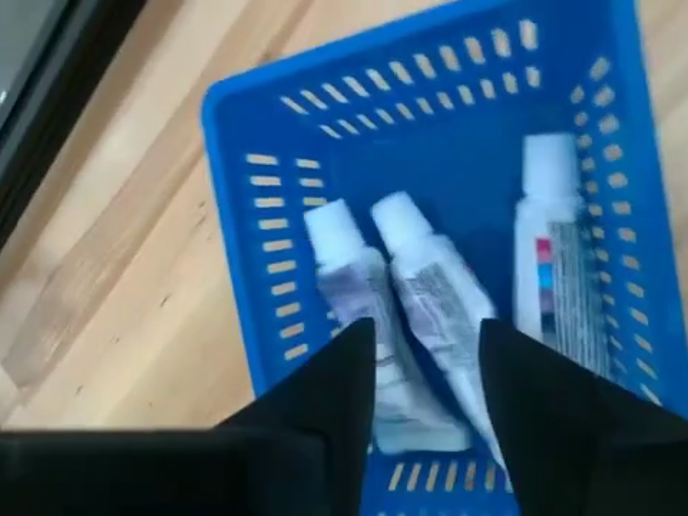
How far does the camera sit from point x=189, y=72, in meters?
0.200 m.

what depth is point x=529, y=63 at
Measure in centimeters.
12.5 cm.

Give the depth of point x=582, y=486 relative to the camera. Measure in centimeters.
5.8 cm.

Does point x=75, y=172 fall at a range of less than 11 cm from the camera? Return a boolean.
False

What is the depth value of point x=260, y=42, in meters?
0.186 m.

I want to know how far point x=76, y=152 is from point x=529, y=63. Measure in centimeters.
20.4 cm.

